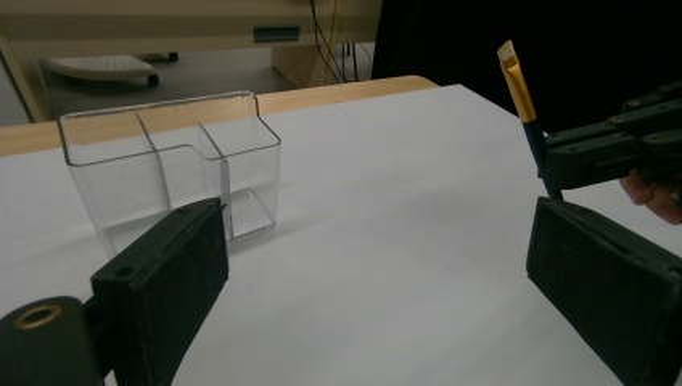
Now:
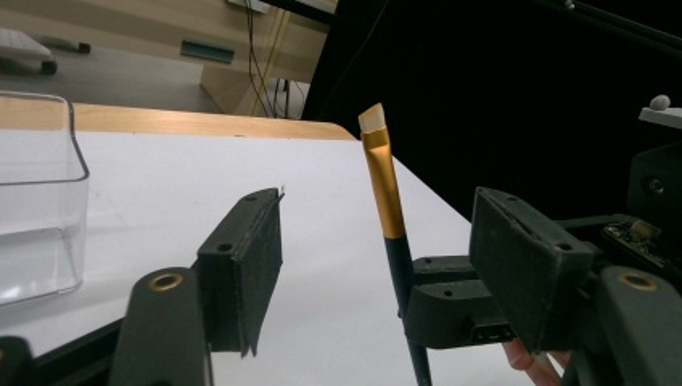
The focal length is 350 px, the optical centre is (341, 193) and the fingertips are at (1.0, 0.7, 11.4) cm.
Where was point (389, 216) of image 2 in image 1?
[523, 106]
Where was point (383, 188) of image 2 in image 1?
[518, 91]
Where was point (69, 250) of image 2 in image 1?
[261, 201]
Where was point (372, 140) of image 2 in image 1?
[508, 63]
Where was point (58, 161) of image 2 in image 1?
[243, 140]
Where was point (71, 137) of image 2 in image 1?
[257, 118]
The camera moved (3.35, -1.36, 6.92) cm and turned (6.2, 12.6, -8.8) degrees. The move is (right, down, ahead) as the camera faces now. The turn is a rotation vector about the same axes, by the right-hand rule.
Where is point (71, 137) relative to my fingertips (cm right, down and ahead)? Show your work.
Match in image 1: (257, 118)
Lens distortion: small
Corrected for the turn = (257, 118) rotated by (-6.2, -12.6, 8.8) degrees = (183, 134)
Disparity in x = 183 − 71 = 112 px
Pixels from centre = 183 − 341 = -158 px
Depth = (focal length × move right − pixels from centre × move ahead) ÷ disparity = (350 × 3.35 − (-158) × 6.92) ÷ 112 = (1172.5 − (-1093.36)) ÷ 112 = 2265.86 ÷ 112 = 20.2 cm
Right of the camera = (x − centre x) × depth ÷ focal length = (71 − 341) × 20.2 ÷ 350 = -15.6 cm
Down from the camera = (y − centre y) × depth ÷ focal length = (137 − 193) × 20.2 ÷ 350 = -3.2 cm
Offset = (right, down, depth) − fingertips = (-15.6, -3.2, 20.2) − (1.0, 0.7, 11.4) = (-16.6, -3.9, 8.8) cm
Between the fingers? no
